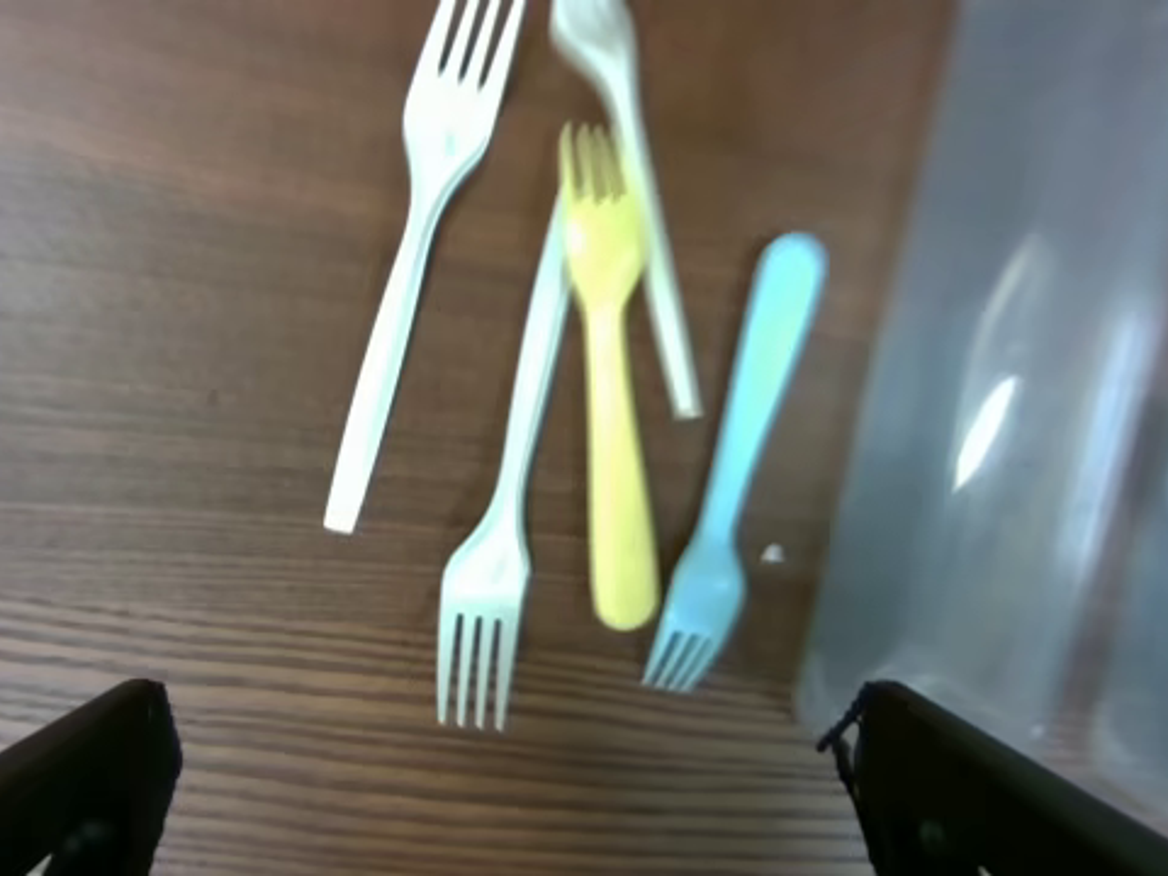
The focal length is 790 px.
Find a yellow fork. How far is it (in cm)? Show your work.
Pixel: (607, 244)
Opposite edges: (597, 130), (632, 625)
Size in pixels = √((632 − 597)² + (625 − 130)²) = 496 px
Physical size ≈ 16.2 cm
Distance = focal length × physical size / size in pixels = 790 × 16.2 / 496 = 25.8 cm
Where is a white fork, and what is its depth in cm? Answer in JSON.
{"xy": [456, 88], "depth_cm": 24.2}
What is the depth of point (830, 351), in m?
0.275
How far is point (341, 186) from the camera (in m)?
0.239
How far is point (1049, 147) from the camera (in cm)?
28.5
